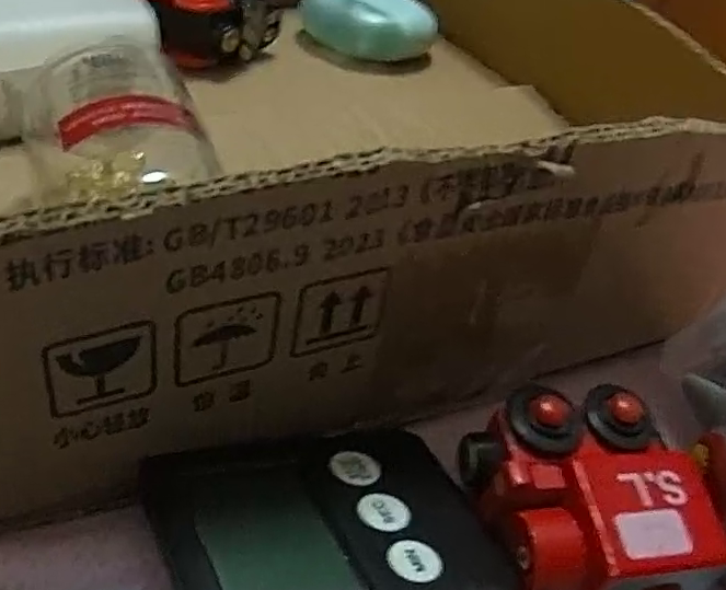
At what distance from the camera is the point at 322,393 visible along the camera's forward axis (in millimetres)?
170

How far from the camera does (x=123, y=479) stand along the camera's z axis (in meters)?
0.16

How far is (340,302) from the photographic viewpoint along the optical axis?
154 mm

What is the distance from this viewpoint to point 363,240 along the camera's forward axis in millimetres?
146

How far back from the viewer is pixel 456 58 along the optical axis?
347mm

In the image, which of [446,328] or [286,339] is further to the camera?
[446,328]

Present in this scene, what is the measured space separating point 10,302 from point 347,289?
0.06 m

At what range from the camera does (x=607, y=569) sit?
0.15 metres

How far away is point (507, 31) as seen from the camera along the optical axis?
328 millimetres

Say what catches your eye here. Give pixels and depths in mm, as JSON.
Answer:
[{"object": "small jar", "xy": [116, 128], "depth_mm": 167}, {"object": "toy car", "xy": [209, 13], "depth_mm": 283}, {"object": "open cardboard box", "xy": [379, 292], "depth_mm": 158}, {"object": "black timer", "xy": [313, 544], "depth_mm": 147}, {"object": "teal case", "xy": [368, 24], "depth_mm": 316}, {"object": "red toy block", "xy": [614, 517], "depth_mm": 154}]

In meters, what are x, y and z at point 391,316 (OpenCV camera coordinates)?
(0.006, 0.004, 0.165)

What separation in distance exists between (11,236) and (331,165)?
0.05 metres

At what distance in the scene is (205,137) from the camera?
180 millimetres

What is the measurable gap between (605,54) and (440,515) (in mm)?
198

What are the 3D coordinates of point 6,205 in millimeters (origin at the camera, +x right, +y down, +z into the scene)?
(-96, -27, 208)

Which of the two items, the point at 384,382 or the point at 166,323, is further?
the point at 384,382

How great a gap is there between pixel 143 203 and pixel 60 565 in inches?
3.07

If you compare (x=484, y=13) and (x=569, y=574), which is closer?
(x=569, y=574)
